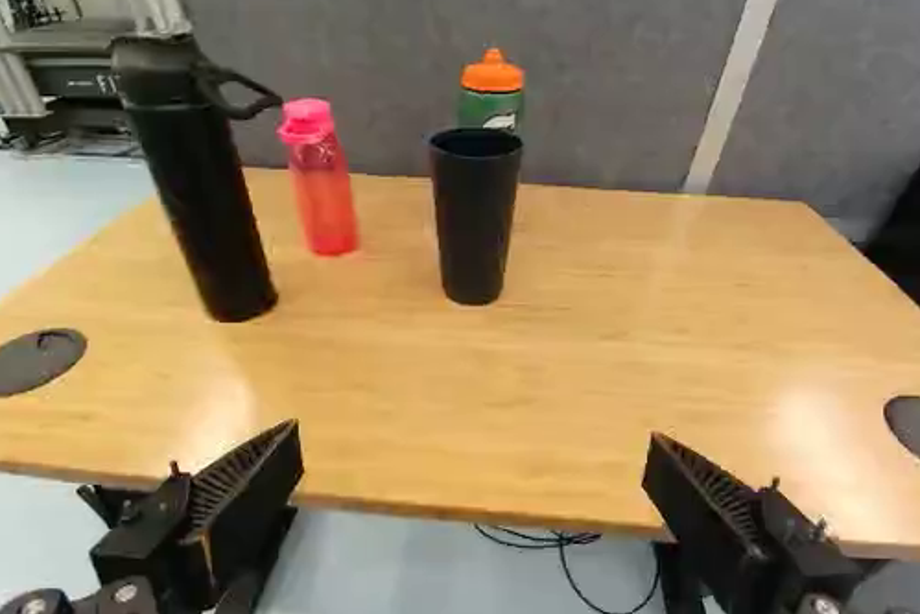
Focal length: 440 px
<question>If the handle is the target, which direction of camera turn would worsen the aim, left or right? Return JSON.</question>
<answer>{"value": "right"}</answer>
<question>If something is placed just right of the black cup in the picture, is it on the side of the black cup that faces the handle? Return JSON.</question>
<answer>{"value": "no"}</answer>
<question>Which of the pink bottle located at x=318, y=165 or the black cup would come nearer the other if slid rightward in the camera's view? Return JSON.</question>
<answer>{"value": "the pink bottle"}</answer>
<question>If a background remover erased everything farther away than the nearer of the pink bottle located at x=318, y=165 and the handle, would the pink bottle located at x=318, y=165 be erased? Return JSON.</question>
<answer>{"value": "yes"}</answer>
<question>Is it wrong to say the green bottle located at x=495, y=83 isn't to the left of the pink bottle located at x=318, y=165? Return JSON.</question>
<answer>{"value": "no"}</answer>
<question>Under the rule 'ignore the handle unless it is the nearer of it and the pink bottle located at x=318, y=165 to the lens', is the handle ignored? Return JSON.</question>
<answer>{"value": "no"}</answer>
